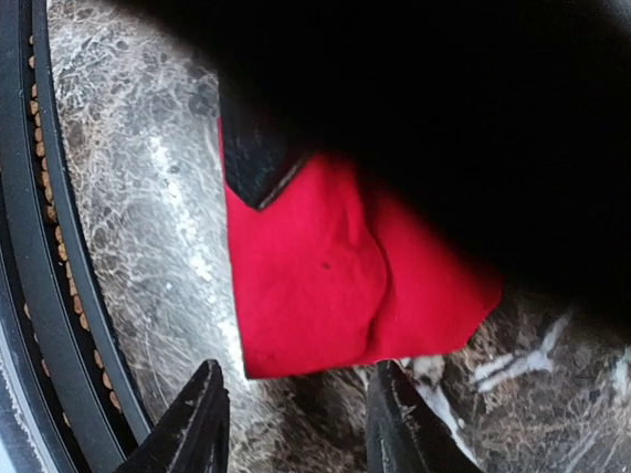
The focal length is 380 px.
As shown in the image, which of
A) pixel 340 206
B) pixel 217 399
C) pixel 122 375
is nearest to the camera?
pixel 217 399

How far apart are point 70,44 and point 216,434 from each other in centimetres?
17.8

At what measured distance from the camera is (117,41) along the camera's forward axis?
13.6cm

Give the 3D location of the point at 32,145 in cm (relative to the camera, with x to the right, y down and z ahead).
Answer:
(-12.7, -4.2, 13.5)

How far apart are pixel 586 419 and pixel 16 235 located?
24.4 cm

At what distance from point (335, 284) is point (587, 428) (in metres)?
0.118

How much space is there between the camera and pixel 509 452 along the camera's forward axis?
4.27 inches

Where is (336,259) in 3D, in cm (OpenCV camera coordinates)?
(0.5, 0.6, 9.6)

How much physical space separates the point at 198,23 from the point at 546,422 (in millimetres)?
205

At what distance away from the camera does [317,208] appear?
93 millimetres

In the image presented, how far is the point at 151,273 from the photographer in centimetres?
12.3

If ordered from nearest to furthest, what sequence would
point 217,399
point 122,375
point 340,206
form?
point 217,399 → point 340,206 → point 122,375

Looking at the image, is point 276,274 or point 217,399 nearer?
point 217,399

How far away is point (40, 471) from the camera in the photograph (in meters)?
0.111

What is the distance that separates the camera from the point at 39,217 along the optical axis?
0.128m

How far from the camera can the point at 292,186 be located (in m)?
0.094

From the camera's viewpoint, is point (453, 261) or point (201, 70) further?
point (201, 70)

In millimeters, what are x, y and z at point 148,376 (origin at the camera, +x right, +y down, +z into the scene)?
(-58, 49, 118)

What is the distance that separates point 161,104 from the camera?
5.12 inches

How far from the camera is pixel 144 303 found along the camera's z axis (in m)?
0.122

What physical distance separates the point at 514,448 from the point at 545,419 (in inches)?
0.60

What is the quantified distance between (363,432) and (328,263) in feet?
0.201

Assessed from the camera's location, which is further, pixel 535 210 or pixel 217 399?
pixel 535 210
